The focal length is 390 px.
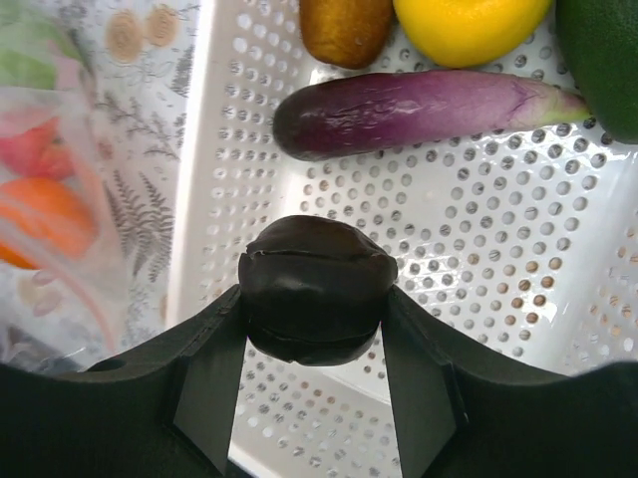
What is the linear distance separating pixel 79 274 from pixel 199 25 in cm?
31.0

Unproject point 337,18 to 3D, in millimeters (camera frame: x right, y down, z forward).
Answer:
(9, -116, 201)

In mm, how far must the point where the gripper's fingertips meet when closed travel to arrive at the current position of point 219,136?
116

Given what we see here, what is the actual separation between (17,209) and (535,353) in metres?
0.374

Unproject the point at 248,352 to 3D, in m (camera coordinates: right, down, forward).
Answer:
(-0.052, 0.080, 0.288)

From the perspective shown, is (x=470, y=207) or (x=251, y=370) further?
(x=251, y=370)

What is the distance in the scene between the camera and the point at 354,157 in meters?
0.257

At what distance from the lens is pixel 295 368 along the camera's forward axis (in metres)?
0.299

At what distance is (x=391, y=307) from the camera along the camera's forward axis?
0.416 feet

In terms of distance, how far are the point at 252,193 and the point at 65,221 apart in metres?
0.166

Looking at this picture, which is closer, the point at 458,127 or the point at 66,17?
the point at 458,127

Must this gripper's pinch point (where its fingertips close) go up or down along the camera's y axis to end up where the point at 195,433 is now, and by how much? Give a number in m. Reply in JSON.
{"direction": "down", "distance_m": 0.022}

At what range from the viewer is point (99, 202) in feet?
1.122

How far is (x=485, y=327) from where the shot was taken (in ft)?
0.802

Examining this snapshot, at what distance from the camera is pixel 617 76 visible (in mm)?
161

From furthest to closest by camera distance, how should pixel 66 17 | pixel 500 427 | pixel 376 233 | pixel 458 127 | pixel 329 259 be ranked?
pixel 66 17, pixel 376 233, pixel 458 127, pixel 329 259, pixel 500 427

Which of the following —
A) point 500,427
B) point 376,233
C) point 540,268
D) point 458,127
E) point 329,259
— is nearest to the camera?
point 500,427

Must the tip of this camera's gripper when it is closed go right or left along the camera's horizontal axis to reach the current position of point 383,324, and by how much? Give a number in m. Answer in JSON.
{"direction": "right", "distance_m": 0.025}

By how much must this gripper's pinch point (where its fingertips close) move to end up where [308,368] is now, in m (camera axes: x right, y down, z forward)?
(-0.007, 0.078, 0.153)

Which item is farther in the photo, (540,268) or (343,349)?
(540,268)

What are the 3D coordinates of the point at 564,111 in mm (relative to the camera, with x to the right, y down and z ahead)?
(123, -66, 194)

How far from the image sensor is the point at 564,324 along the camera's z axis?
22.6cm

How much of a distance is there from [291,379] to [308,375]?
14 millimetres

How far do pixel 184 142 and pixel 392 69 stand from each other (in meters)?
0.131

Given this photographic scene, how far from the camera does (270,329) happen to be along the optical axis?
129 millimetres

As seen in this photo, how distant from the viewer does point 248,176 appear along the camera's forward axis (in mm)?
248

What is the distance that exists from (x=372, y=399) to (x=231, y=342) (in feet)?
0.657
